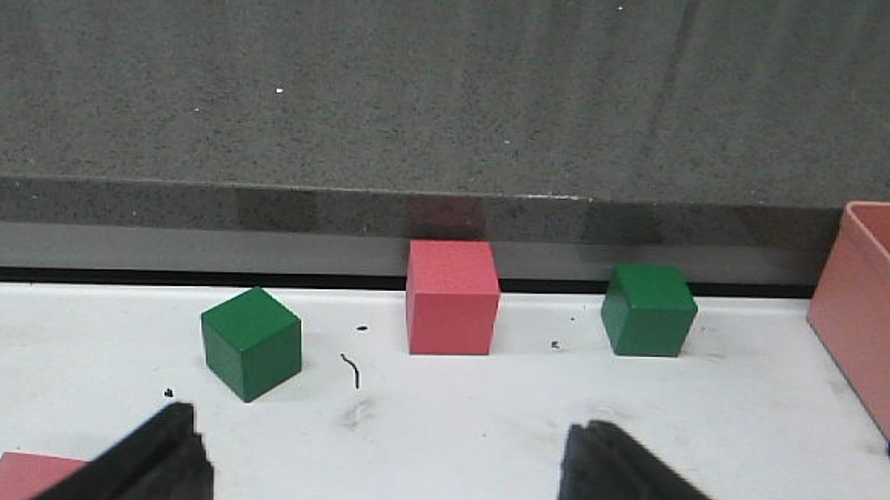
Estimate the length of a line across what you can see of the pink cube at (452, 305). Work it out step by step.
Actual size: about 8.0 cm
Edges: (452, 242), (452, 353)
Size in the image = 353 - 242 = 111 px
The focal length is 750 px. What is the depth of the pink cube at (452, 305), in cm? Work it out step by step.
Depth = focal length * actual size / size in the image = 750 * 8.0 / 111 = 54.1 cm
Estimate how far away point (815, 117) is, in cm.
66.8
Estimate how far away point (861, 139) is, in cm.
64.3
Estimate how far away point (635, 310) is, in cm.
53.0
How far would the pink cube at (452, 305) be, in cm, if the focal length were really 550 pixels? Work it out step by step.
Depth = focal length * actual size / size in the image = 550 * 8.0 / 111 = 39.6 cm
